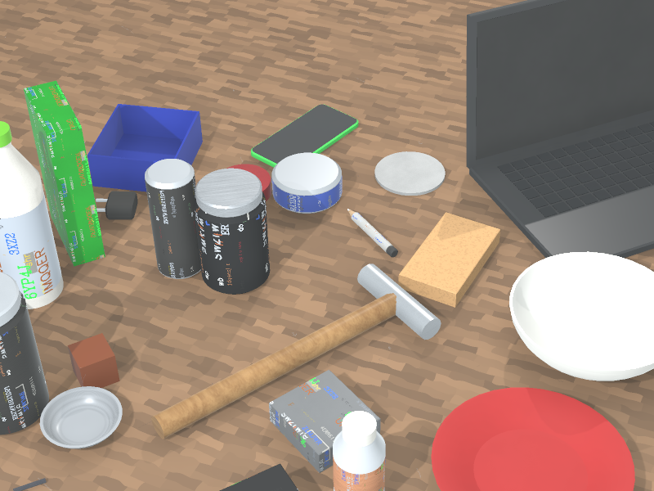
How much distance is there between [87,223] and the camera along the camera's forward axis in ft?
4.20

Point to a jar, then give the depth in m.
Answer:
(232, 231), 1.202 m

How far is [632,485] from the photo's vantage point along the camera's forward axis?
103.3cm

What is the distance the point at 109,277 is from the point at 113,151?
9.59 inches

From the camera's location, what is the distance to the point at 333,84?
159.7 centimetres

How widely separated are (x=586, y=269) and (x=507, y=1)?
0.67 meters

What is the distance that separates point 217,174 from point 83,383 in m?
0.26

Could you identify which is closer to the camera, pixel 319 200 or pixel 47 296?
pixel 47 296

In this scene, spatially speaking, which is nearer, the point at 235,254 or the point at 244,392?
the point at 244,392

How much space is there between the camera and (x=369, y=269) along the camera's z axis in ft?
4.12

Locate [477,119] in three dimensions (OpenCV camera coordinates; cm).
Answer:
(18.3, -15.3, 138.9)

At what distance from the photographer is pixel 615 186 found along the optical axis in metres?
1.39

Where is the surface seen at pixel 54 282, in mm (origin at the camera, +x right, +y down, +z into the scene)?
(-299, 41, 1254)

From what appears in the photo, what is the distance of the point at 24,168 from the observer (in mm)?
1167

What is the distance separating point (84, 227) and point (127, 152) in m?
0.22

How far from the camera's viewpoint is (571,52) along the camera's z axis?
4.585ft

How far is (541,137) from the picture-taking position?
144.5 centimetres
